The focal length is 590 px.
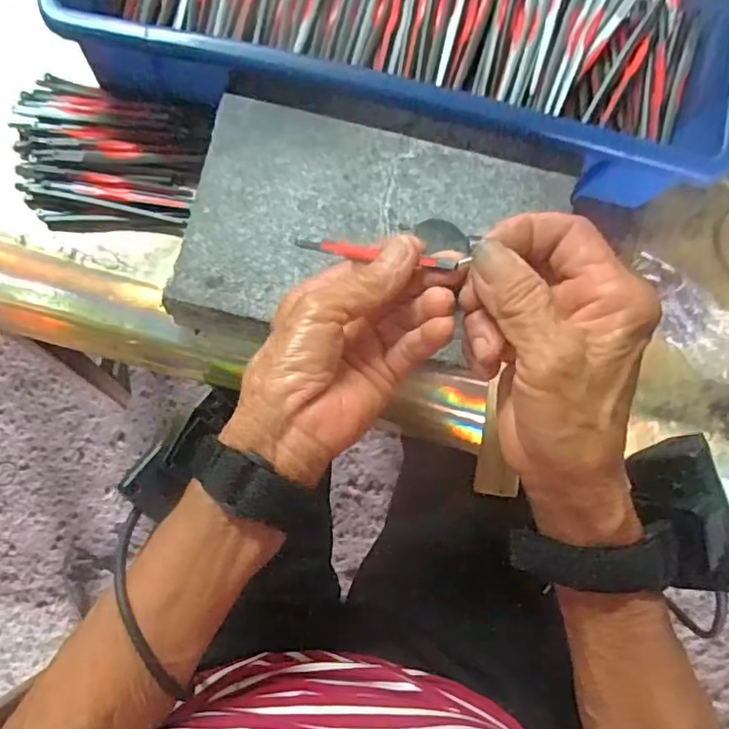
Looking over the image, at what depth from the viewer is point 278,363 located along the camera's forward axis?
9.77 inches

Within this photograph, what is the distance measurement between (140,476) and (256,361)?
0.079 metres

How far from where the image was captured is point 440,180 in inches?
15.50

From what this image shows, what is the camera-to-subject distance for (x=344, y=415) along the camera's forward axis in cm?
25.7

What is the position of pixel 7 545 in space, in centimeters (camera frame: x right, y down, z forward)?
(-55.1, 27.8, 79.6)

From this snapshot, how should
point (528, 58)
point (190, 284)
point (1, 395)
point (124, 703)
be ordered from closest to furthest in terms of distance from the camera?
1. point (124, 703)
2. point (190, 284)
3. point (528, 58)
4. point (1, 395)

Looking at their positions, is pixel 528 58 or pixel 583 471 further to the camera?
pixel 528 58

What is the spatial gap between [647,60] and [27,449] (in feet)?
2.861

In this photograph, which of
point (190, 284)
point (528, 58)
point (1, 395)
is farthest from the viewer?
point (1, 395)

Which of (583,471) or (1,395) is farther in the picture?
(1,395)

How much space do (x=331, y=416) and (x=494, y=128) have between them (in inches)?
9.63

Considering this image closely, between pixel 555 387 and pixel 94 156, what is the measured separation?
323 mm

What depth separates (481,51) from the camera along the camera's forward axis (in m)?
0.427

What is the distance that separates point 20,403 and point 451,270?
2.702ft

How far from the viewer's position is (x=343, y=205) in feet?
1.241

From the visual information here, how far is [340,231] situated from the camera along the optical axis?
375 millimetres

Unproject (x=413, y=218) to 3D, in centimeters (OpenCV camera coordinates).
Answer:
(2.5, -8.4, 38.6)

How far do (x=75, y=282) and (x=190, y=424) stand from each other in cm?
19.7

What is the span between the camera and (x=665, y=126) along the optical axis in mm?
459

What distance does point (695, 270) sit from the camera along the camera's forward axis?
48.4 centimetres

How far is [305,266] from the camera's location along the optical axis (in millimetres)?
365

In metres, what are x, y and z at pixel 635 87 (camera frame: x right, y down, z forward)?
(0.169, -0.173, 0.448)

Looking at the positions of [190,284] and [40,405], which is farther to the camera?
[40,405]
